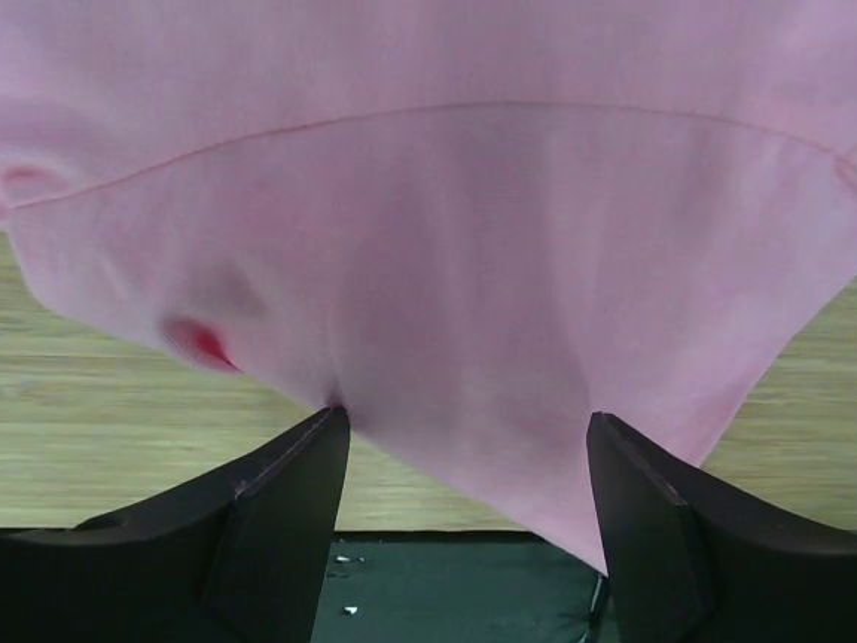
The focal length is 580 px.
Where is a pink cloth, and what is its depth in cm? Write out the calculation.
Location: (478, 224)
Edges: (29, 284), (845, 284)
Size in pixels = 845 - 29 = 816 px
Real size ≈ 20.9 cm
Distance = focal length · real size / size in pixels = 580 · 20.9 / 816 = 14.9 cm
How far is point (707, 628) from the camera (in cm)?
7.5
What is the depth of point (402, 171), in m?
0.133
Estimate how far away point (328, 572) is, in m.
0.203
